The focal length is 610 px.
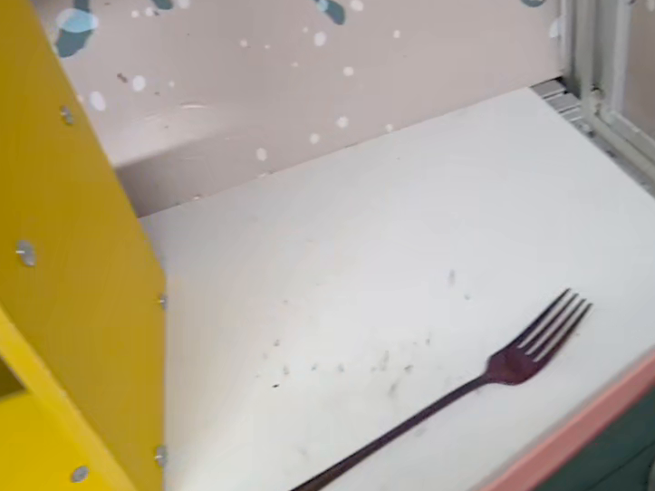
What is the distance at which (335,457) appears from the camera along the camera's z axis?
303mm

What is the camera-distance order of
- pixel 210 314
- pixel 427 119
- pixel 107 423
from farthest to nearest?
pixel 427 119
pixel 210 314
pixel 107 423

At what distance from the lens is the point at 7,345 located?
0.22 meters

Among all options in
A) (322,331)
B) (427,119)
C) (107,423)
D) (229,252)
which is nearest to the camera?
(107,423)

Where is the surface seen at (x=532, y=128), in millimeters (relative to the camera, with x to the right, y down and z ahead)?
(159, -82, 494)

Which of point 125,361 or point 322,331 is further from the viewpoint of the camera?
point 322,331

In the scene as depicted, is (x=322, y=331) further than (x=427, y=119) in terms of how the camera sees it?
No

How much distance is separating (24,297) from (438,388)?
8.11 inches

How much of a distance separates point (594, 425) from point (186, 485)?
203mm

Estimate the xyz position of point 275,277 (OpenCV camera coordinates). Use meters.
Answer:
(-0.036, 0.023, 0.426)

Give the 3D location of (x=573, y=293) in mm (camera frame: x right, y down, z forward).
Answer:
(139, 27, 350)

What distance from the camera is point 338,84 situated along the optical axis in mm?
567

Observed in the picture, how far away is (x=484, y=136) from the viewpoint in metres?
0.50

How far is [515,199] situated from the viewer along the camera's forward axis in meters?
0.43

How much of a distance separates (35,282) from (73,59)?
1.085 feet

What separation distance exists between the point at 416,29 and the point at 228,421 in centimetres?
37.3

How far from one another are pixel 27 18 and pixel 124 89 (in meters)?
0.21

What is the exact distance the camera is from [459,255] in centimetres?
39.9

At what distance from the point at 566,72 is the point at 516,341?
34.3cm

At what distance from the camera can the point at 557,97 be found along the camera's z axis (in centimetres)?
56.4

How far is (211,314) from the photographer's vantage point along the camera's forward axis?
0.41 m

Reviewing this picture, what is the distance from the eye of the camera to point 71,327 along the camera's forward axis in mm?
263
